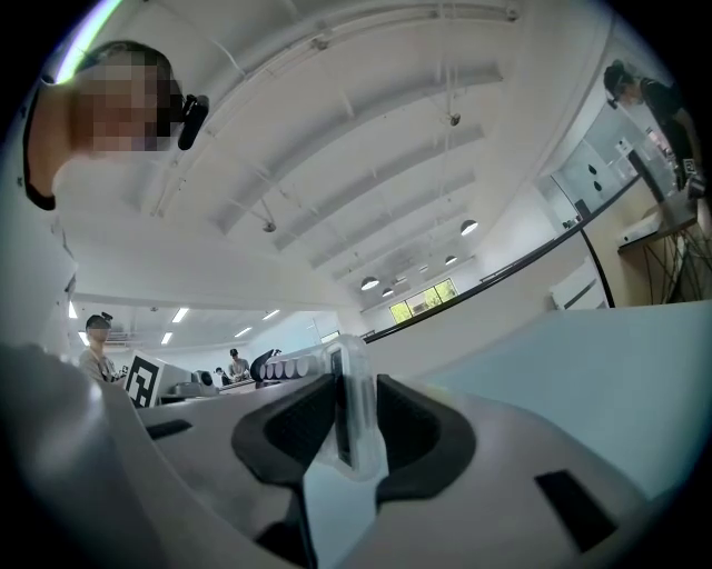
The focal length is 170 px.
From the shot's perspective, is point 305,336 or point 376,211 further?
point 305,336

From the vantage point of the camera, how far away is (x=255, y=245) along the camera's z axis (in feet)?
10.244

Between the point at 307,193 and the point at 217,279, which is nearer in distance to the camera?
the point at 217,279

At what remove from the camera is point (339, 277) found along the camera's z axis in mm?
5784

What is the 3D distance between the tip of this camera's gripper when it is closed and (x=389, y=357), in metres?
0.733

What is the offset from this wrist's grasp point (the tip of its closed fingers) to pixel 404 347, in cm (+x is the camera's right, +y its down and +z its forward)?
(23.6, 21.7, 64.2)

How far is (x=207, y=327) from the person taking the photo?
15.381 feet

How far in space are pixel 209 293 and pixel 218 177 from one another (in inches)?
65.43

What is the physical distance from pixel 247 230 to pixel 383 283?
487.2 cm

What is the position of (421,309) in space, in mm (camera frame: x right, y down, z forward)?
(2400, 723, 5902)

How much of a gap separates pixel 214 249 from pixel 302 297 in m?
2.222

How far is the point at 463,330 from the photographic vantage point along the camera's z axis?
26.13 inches

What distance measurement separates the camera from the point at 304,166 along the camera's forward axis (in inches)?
80.31

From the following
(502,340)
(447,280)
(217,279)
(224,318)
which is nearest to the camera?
(502,340)

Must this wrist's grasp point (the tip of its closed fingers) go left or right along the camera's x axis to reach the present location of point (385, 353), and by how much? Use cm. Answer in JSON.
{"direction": "right", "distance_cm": 15.1}

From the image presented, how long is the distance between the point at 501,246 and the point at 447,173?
9.178 feet

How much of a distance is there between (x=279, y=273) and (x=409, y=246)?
452.2cm

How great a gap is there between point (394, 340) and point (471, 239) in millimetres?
6784

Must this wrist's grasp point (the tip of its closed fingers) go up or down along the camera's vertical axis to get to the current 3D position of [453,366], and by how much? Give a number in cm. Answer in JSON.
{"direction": "down", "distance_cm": 27.0}

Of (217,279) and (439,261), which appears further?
(439,261)

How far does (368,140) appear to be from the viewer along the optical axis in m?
2.199

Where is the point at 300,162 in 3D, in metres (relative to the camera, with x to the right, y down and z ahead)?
(-0.761, -1.776, 1.957)

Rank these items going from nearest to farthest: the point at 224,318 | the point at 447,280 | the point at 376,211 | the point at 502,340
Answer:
the point at 502,340
the point at 376,211
the point at 224,318
the point at 447,280

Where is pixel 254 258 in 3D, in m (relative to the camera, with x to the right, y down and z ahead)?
(-2.043, -0.636, 3.064)

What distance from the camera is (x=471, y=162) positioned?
3.101 meters

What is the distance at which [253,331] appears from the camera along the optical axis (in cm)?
595.2

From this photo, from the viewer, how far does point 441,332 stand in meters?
0.699
